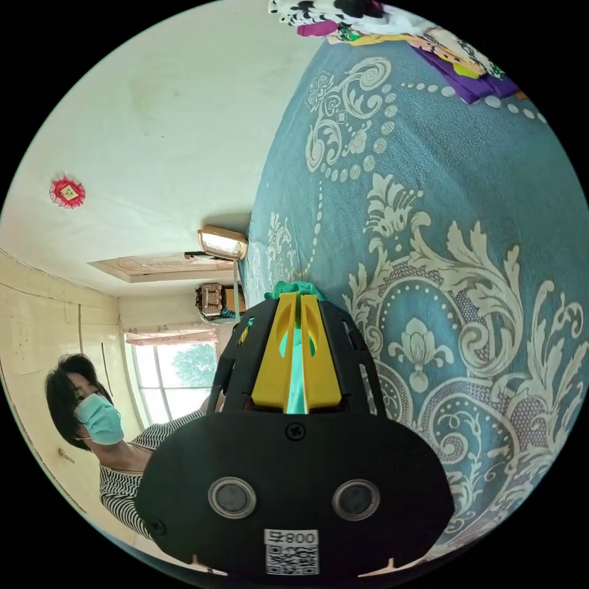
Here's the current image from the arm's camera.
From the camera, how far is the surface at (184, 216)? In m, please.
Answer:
0.930 meters
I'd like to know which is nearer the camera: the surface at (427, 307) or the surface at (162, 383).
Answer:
The surface at (427, 307)
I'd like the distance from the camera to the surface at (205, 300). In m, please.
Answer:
2.727 meters
